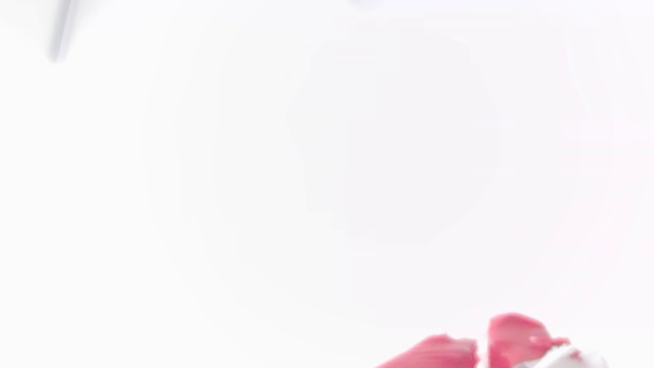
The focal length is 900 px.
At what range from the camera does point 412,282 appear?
41.8 cm

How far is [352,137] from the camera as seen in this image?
422 mm

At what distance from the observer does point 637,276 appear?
1.331 ft

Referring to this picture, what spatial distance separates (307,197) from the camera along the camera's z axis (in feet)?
1.388

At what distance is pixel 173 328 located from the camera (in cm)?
43.0

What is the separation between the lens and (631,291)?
406 mm

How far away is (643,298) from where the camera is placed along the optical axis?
40.5cm

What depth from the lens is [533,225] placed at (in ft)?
1.354

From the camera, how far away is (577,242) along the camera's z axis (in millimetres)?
410
